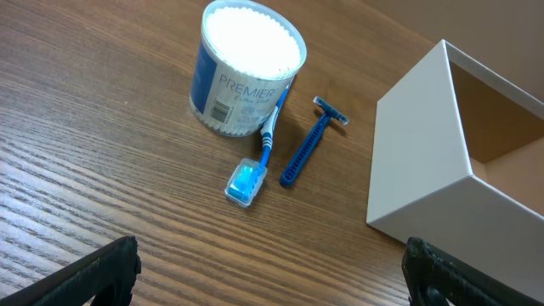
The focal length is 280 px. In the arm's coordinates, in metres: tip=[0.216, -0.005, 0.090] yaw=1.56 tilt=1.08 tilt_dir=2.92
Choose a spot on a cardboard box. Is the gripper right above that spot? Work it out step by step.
Cardboard box: pixel (442, 161)
Where the gripper would land: (209, 289)
Gap right in the picture ≈ 0.141 m
Gap up in the picture ≈ 0.082 m
Picture right, in the arm's axes = (cos(yaw), sin(yaw)) = (cos(1.56), sin(1.56)) = (0.011, 1.000)
Picture up, in the arm's axes = (-sin(yaw), cos(yaw)) = (-1.000, 0.011)
Move = gap right × picture right + gap up × picture up = 0.141 × (0.011, 1.000) + 0.082 × (-1.000, 0.011) = (-0.080, 0.142) m
New position = tip + move = (0.216, -0.005) + (-0.080, 0.142) = (0.136, 0.137) m
Length of the move = √((-0.080)² + 0.142²) = 0.163 m
Lined up (within 0.02 m)? 0.163 ≥ 0.02, so no
